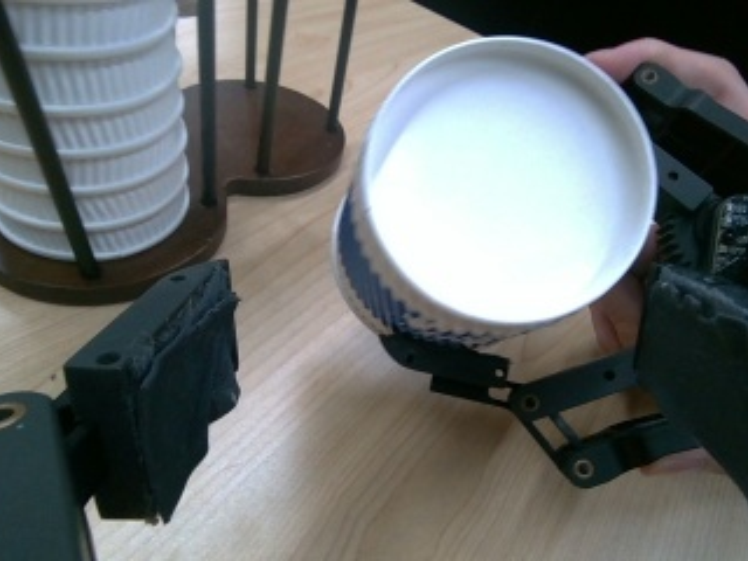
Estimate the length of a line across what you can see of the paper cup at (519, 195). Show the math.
Real span ~ 5.9 cm
Opposite edges: (358, 170), (651, 217)
Span in pixels = sqrt((651 - 358)**2 + (217 - 170)**2) = 297 px
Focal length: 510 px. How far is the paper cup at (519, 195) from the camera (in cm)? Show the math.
Distance from the camera = focal length * real span / span in pixels = 510 * 5.9 / 297 = 10.1 cm
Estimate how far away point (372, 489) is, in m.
0.176
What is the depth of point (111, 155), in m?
0.175
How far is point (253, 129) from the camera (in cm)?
29.3
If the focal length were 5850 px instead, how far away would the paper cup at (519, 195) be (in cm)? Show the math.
Distance from the camera = focal length * real span / span in pixels = 5850 * 5.9 / 297 = 116.2 cm
